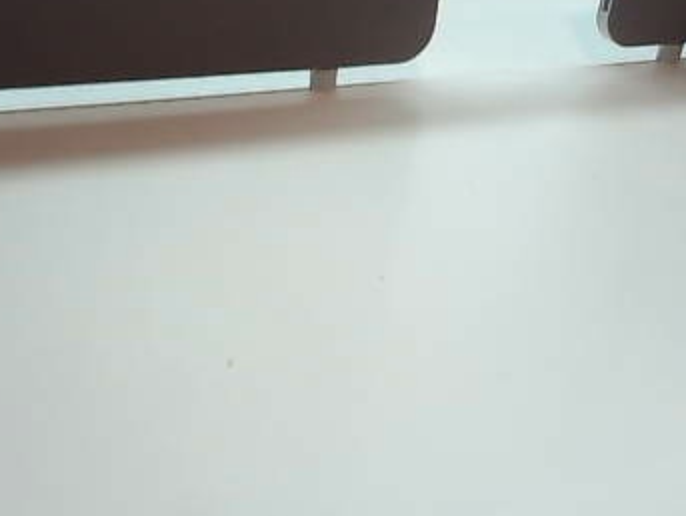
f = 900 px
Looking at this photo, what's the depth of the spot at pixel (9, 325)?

44.2 cm.

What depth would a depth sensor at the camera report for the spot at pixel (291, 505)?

35.3 cm.

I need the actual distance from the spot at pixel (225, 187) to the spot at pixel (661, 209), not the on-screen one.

29.8 cm.

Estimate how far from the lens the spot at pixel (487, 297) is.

50.3 cm.

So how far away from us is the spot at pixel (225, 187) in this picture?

59.8 cm.

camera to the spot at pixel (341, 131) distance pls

70.3 cm.

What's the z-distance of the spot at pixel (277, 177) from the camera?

62.1 cm.

